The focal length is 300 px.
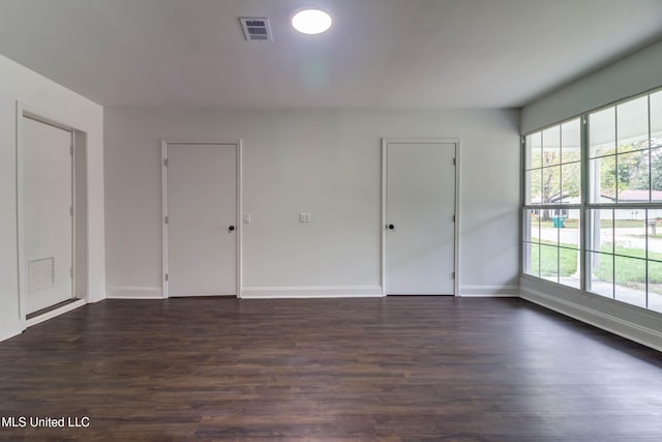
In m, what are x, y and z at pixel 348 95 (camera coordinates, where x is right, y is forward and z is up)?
(0.20, 3.54, 1.46)

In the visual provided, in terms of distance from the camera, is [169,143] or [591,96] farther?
[169,143]

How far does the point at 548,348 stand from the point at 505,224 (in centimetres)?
194

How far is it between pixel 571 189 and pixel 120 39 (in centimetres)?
456

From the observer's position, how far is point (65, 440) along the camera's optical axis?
151 cm

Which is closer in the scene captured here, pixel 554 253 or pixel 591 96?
pixel 591 96

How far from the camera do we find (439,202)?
13.4 ft

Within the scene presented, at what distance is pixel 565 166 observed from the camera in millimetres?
3467

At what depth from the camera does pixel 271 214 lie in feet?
13.2

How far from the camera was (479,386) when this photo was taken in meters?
1.97

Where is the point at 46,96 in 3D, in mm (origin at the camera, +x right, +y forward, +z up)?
(-2912, 3104, 1268)

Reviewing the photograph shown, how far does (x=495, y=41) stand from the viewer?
7.87 ft

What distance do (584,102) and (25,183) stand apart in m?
5.81

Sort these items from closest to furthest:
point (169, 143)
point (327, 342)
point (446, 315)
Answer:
point (327, 342) < point (446, 315) < point (169, 143)

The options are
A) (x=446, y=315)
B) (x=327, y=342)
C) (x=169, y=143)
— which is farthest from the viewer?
(x=169, y=143)

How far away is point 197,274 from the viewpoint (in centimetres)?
398

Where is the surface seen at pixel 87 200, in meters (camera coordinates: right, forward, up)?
(-2.96, 3.69, 0.25)

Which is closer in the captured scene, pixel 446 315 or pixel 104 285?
pixel 446 315

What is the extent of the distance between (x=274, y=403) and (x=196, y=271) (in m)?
2.65

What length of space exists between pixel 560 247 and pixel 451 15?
293 cm

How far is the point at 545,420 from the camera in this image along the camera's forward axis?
166cm

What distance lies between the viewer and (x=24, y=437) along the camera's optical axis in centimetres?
153

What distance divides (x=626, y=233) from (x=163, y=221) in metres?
5.03
